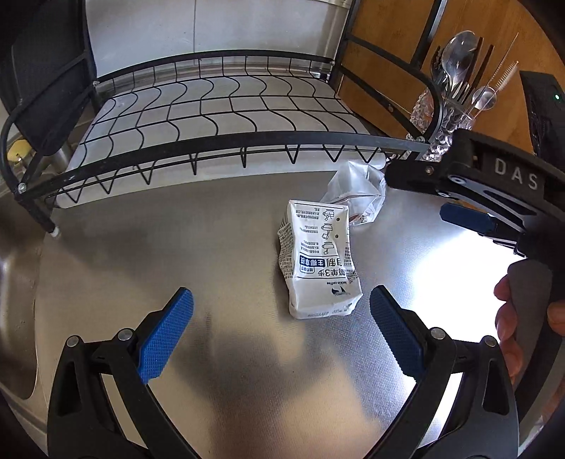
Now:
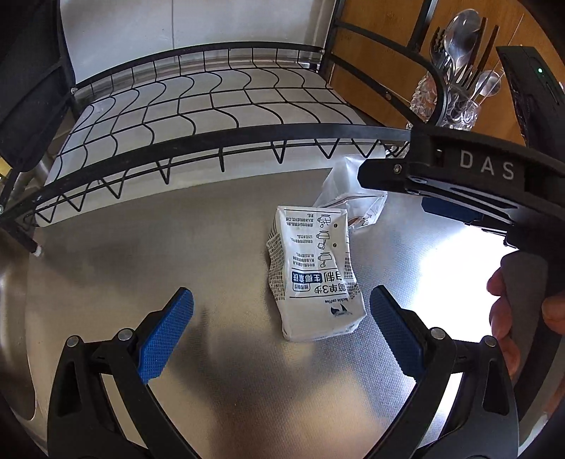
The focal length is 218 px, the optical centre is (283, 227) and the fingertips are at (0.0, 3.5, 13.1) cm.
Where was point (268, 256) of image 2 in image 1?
[278, 244]
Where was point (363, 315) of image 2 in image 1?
[360, 294]
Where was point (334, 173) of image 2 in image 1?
[339, 175]
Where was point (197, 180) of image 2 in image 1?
[218, 175]
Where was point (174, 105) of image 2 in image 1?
[196, 106]
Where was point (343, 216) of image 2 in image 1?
[345, 212]
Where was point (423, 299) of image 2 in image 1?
[421, 294]
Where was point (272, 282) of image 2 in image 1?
[282, 264]
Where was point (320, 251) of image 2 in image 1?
[324, 241]
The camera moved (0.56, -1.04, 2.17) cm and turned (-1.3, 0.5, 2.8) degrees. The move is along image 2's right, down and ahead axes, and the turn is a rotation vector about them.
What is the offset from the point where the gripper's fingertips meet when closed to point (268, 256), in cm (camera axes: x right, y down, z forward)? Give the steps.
Match in image 1: (278, 244)
Lens distortion: small
Without the rotation = (278, 244) rotated by (1.3, -0.5, -2.8) degrees = (277, 239)
Parallax in y = 239 - 256 = -17 px
Pixels from centre = 239 - 227 = 12 px
Depth = (focal length × move down - pixels from centre × move ahead) / parallax = (218 × (-1.04) - 12 × 2.17) / (-17) = (-226.72 - 26.04) / (-17) = -252.76 / (-17) = 14.9 cm
Right of the camera = (x - centre x) × depth / focal length = (268 - 283) × 14.9 / 218 = -1.0 cm
Down from the camera = (y - centre y) × depth / focal length = (256 - 227) × 14.9 / 218 = 2.0 cm
From the fingertips = (right, down, depth) - fingertips = (-1.0, 2.0, 14.9) - (0.0, 3.5, 13.1) = (-1.0, -1.5, 1.8) cm
Would closing now pinch that exact spot? no
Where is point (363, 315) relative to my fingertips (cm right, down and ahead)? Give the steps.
Match in image 1: (360, 294)
Lens distortion: too large to triangulate
Depth by eye ≈ 11.2 cm
Right of the camera ≈ 4.6 cm
Down from the camera ≈ 5.0 cm
From the fingertips = (right, down, depth) - fingertips = (4.6, 5.0, 11.2) - (0.0, 3.5, 13.1) = (4.6, 1.5, -1.9) cm
Would closing now pinch that exact spot? maybe
